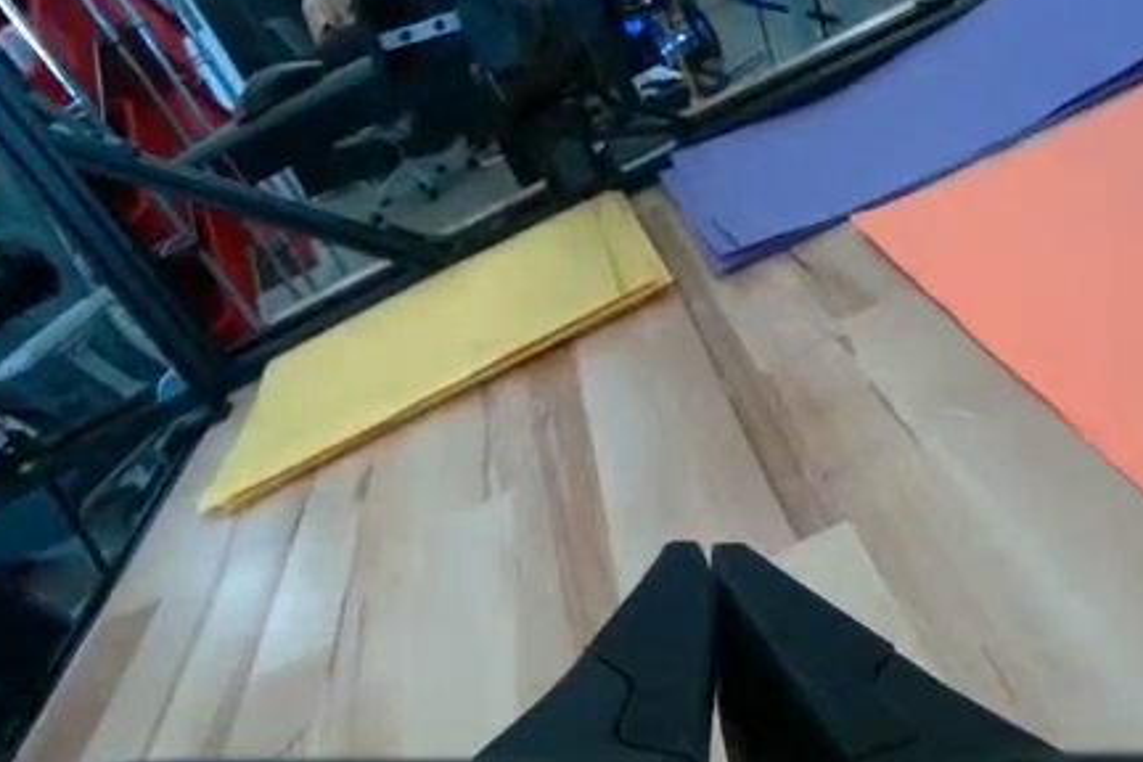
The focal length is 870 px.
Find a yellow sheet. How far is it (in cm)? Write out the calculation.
Pixel: (572, 271)
Edge pixels: (236, 443), (644, 234)
Span in pixels = √((644 - 236)² + (443 - 234)²) = 458 px
Physical span ≈ 32.6 cm
Distance from the camera = focal length · physical span / span in pixels = 870 · 32.6 / 458 = 61.9 cm
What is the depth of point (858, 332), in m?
0.401
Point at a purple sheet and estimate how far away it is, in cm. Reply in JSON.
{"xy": [1059, 41], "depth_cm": 56.4}
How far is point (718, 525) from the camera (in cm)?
33.4
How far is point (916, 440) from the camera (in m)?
0.325
